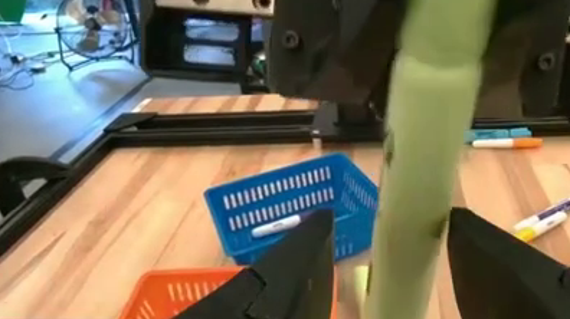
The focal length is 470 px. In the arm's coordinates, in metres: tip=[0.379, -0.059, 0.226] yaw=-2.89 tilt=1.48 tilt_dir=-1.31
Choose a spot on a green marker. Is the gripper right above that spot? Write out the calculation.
Green marker: at (426, 131)
Going straight down, the gripper lands at: (394, 232)
Offset right in the picture ≈ 0.008 m
Offset up in the picture ≈ -0.001 m
Picture right, in the arm's axes = (cos(yaw), sin(yaw)) = (cos(-2.89), sin(-2.89)) = (-0.969, -0.249)
Picture up, in the arm's axes = (-sin(yaw), cos(yaw)) = (0.249, -0.969)
Move = offset right · picture right + offset up · picture up = 0.008 · (-0.969, -0.249) + (-0.001) · (0.249, -0.969) = (-0.008, -0.001) m
Target = tip + move = (0.379, -0.059) + (-0.008, -0.001) = (0.371, -0.060) m
Length of the move = √((-0.008)² + (-0.001)²) = 0.008 m
Lined up (within 0.02 m)? 0.008 < 0.02, so yes
